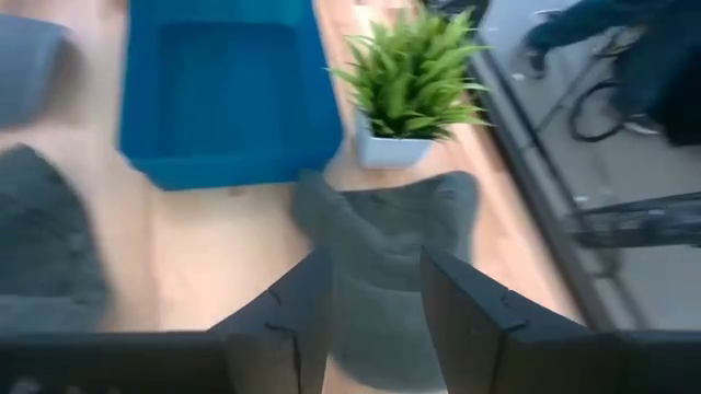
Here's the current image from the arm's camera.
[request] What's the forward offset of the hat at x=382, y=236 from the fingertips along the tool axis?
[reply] 16.6 cm.
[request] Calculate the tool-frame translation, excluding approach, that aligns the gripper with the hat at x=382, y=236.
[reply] Right by 1.5 cm; down by 7.6 cm.
